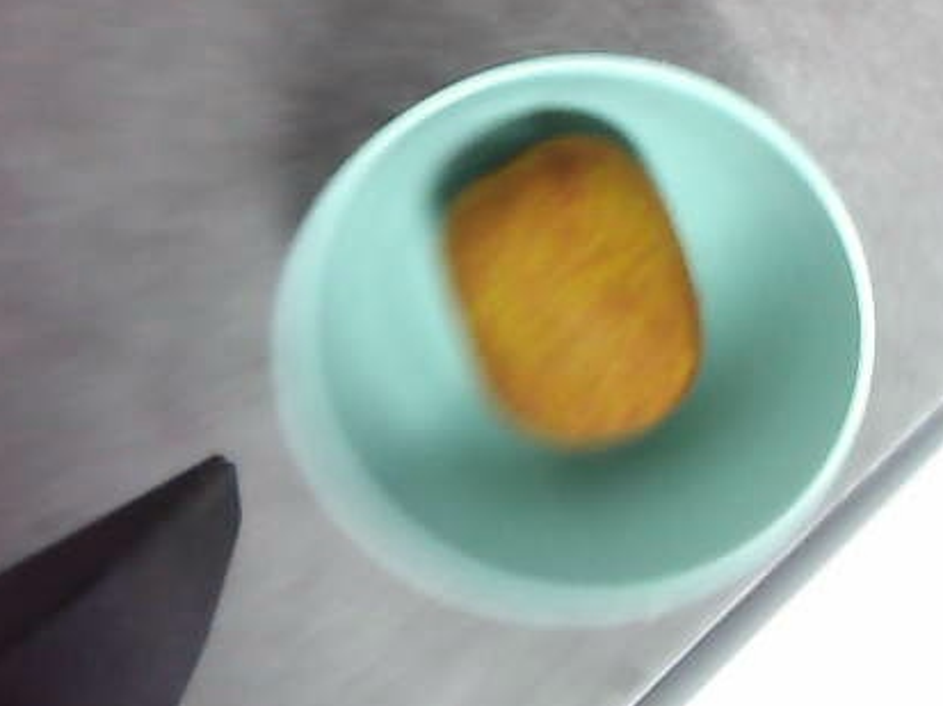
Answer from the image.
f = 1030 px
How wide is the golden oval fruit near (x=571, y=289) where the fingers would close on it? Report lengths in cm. 5.2
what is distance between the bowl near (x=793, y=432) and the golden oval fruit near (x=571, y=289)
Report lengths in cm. 6.1
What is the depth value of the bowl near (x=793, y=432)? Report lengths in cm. 23.5
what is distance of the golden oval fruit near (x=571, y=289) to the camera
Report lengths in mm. 225
